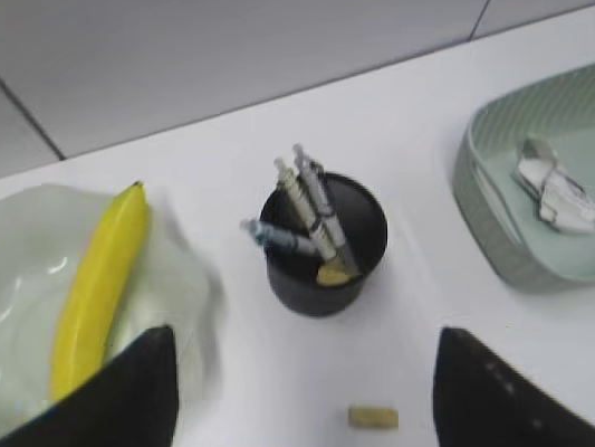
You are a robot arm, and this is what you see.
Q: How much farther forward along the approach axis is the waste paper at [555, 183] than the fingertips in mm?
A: Still 325 mm.
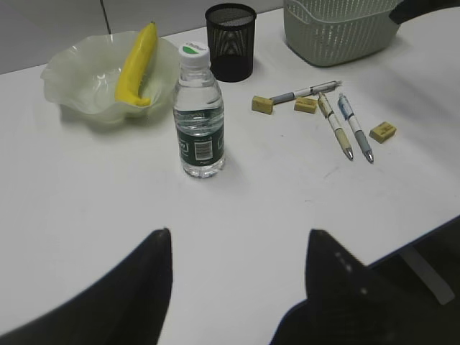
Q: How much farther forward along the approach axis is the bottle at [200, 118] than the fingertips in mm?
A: Still 275 mm.
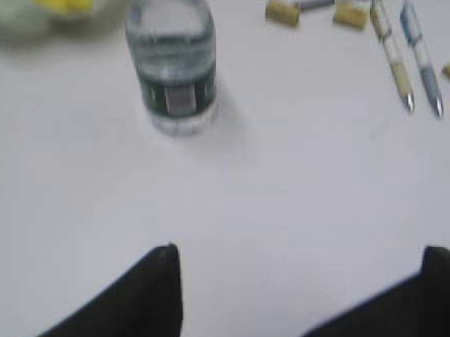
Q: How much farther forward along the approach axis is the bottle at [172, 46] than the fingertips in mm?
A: Still 216 mm.
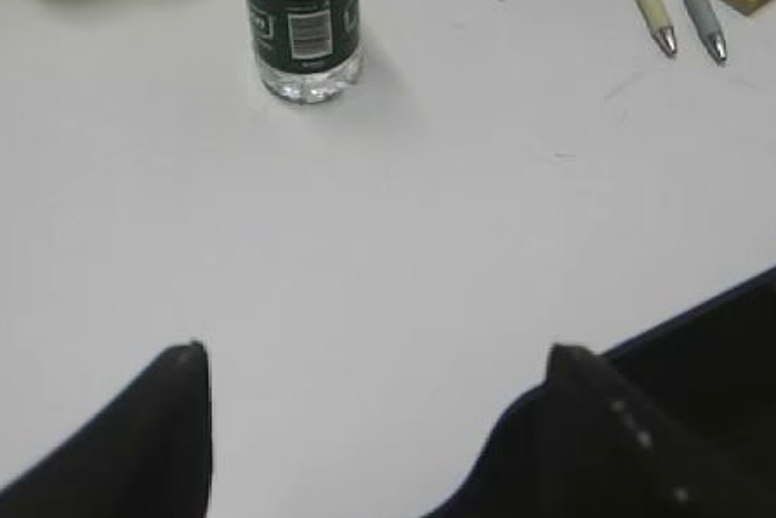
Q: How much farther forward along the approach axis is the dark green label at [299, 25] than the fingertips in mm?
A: Still 308 mm.
